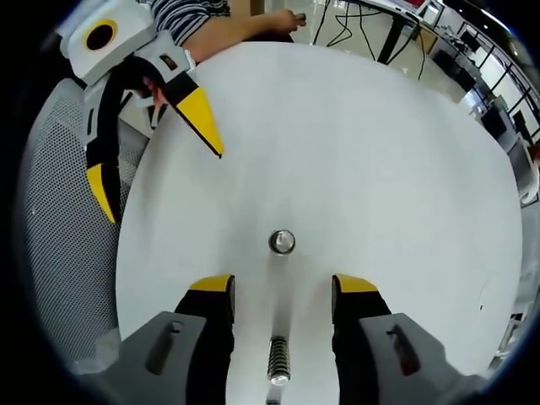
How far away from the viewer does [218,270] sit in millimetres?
142

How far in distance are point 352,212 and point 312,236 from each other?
4.5 cm

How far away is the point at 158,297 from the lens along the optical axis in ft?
0.429

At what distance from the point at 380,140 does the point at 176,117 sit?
26.5 cm

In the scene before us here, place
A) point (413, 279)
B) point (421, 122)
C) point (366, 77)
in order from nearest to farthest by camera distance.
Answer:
point (413, 279) < point (421, 122) < point (366, 77)

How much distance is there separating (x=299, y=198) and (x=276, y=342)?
0.133 metres

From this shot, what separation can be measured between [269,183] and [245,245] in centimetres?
6.0

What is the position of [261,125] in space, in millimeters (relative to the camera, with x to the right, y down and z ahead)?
(-17, -83, 187)

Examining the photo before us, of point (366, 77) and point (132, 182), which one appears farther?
point (366, 77)

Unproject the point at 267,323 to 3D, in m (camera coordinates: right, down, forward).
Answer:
(-0.008, 0.107, 0.128)

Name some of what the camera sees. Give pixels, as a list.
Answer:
- spring (277, 360)

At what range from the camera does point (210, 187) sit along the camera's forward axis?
16.5 centimetres

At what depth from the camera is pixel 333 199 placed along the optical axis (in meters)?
0.161

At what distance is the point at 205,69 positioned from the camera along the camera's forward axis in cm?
23.0

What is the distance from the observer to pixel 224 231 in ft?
0.500

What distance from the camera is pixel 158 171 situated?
0.172m

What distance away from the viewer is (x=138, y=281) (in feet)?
0.441

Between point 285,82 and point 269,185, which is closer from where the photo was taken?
point 269,185
